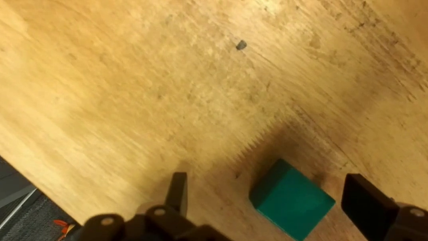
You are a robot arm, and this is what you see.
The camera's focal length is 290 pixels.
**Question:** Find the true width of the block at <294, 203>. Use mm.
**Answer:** About 41mm, judging by the image.

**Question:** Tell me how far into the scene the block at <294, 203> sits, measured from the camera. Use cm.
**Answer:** About 16.1cm.

